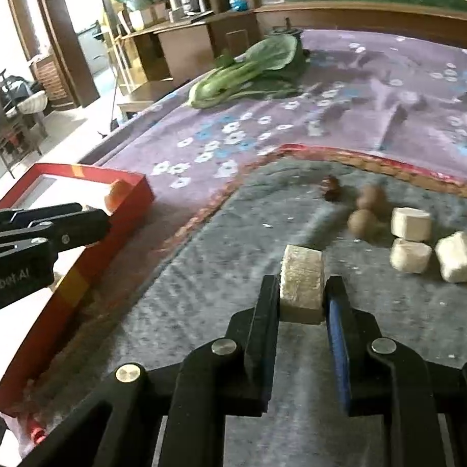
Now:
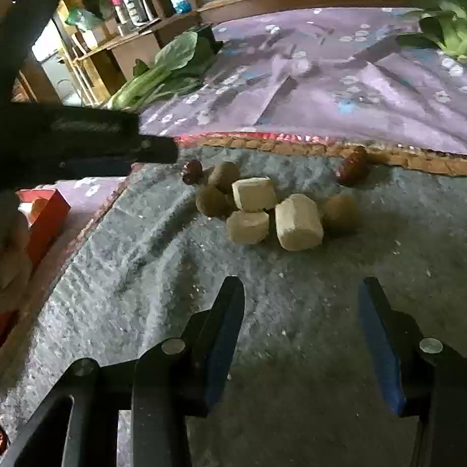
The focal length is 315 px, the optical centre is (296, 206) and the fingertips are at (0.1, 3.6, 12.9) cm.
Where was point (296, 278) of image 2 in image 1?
[455, 307]
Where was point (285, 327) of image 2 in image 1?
[452, 351]
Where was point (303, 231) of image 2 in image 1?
out of view
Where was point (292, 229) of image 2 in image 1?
[466, 265]
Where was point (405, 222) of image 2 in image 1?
out of view
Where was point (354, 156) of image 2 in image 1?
out of view
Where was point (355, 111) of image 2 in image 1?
out of view
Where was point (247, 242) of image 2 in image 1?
[413, 271]
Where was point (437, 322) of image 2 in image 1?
out of view
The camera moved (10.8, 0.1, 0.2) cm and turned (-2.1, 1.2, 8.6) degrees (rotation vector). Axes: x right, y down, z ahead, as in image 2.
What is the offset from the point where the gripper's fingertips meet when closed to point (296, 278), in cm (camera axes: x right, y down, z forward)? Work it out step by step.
Match in image 1: (455, 307)
Lens distortion: too large to triangulate
Depth ≈ 18.2 cm
Right of the camera = (x - centre x) * depth / focal length = (296 - 296) * 18.2 / 315 = 0.0 cm
Down from the camera = (y - centre y) * depth / focal length = (278 - 206) * 18.2 / 315 = 4.2 cm
From the fingertips = (right, down, depth) - fingertips = (0.0, 4.2, 18.2) - (0.1, 3.6, 12.9) = (-0.1, 0.6, 5.3) cm
Would the fingertips close on that exact spot? no
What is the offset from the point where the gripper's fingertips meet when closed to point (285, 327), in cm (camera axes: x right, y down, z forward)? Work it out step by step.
Match in image 1: (452, 351)
Lens distortion: too large to triangulate
Depth ≈ 16.3 cm
Right of the camera ≈ -0.6 cm
Down from the camera ≈ 6.6 cm
From the fingertips = (right, down, depth) - fingertips = (-0.6, 6.6, 16.3) - (0.1, 3.6, 12.9) = (-0.7, 3.0, 3.4) cm
Would the fingertips close on that exact spot? no
